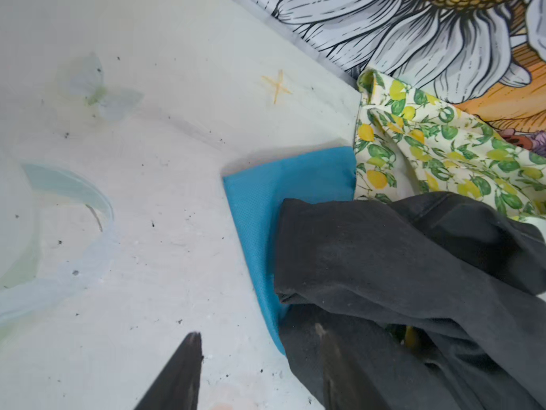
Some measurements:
<question>What is the depth value of the surface at 191,406? Answer in centimetres. A rough figure will do. Leave out the unit.</question>
<answer>8</answer>
<question>closer one? the surface at 34,205 / the cloth at 263,198</question>
<answer>surface at 34,205</answer>
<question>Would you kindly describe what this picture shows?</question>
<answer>Several pieces of fabric, including plain and patterned ones, lie in a pile on a marked white surface, with dark gripper tips visible at the lower edge.</answer>
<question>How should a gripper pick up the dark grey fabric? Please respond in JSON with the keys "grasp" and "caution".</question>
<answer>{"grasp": "Pinch a raised fold of the fabric and lift slowly", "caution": "Avoid catching the other fabrics lying beneath or beside it"}</answer>
<question>If I'm looking through this camera, how far away is the point at 406,264? Answer in centimetres. A rough figure will do. Leave out the unit.</question>
<answer>18</answer>
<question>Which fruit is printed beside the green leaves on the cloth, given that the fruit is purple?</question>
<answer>The fruit is yellow; they appear to be lemons.</answer>
